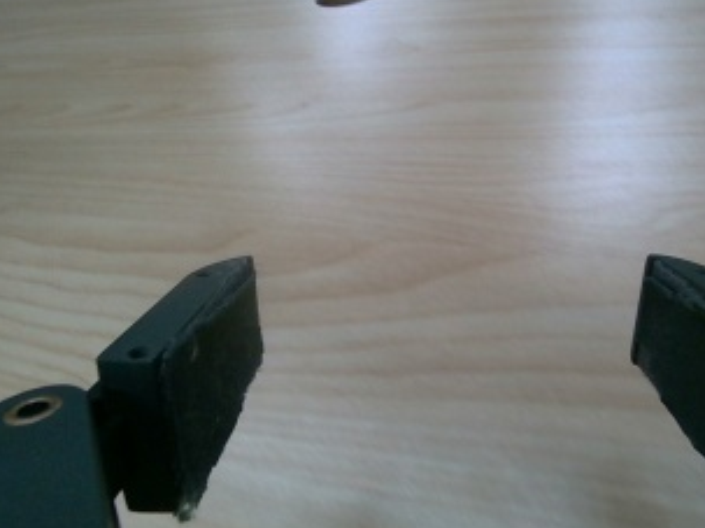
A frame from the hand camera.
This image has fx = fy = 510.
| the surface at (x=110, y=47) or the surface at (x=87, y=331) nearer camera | The surface at (x=87, y=331). |
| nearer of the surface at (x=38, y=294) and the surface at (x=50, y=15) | The surface at (x=38, y=294). |
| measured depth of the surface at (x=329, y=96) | 27 cm. |
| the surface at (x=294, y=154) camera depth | 24 cm. |
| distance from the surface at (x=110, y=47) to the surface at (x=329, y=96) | 23 cm. |
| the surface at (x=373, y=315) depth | 16 cm. |
